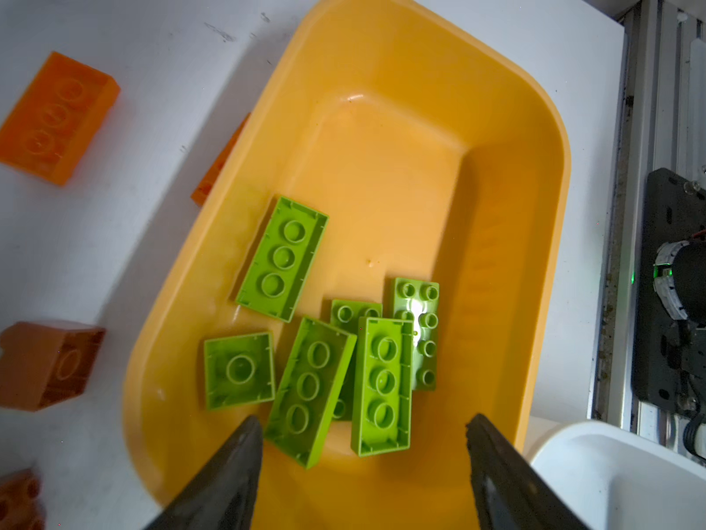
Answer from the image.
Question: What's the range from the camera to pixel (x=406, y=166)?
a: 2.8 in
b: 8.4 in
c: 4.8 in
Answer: b

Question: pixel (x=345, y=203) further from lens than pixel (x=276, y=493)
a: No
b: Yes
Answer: b

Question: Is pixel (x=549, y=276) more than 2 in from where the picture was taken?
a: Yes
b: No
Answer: a

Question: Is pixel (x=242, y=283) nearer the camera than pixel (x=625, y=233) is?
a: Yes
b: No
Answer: a

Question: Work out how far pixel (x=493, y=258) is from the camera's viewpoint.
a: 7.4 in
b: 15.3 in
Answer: a

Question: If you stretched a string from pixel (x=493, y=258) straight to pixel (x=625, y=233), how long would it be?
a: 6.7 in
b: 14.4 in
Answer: a

